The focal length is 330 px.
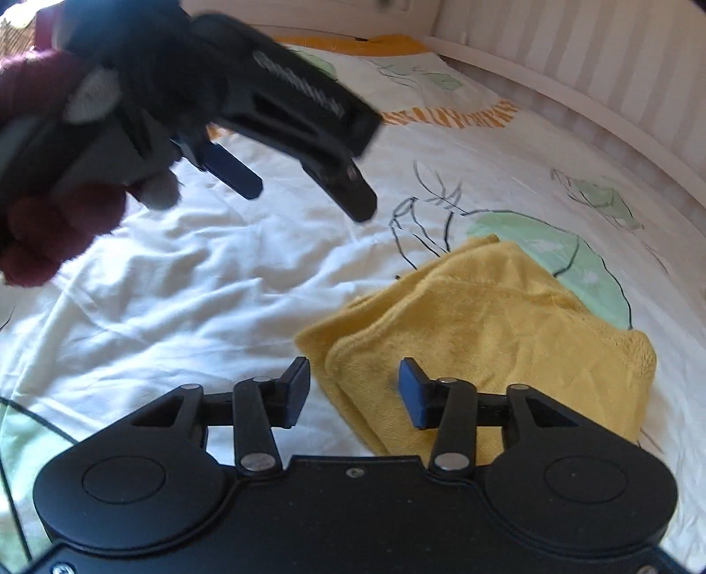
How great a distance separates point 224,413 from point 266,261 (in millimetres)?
154

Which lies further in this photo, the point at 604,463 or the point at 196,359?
the point at 196,359

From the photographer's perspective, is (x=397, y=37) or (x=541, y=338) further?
(x=397, y=37)

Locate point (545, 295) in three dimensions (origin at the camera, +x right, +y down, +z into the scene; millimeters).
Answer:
(147, 4, 228)

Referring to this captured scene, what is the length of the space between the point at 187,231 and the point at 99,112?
0.169 meters

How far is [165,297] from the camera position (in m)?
0.183

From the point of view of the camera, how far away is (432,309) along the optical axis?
195 millimetres

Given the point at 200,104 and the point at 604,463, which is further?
the point at 200,104

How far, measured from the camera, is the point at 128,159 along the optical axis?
9.0 cm

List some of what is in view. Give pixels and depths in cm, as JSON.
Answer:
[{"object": "folded yellow garment", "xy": [508, 336], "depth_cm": 19.4}]

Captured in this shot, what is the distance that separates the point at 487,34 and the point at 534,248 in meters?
1.068

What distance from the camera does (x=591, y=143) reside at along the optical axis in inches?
30.92

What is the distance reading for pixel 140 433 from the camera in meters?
0.056

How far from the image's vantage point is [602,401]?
15.8 cm

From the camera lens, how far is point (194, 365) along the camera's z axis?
157 mm

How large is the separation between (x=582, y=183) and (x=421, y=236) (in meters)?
0.648

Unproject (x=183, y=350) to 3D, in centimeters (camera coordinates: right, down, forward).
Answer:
(-9.6, 3.4, 16.2)

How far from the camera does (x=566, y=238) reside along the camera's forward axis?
0.390 m
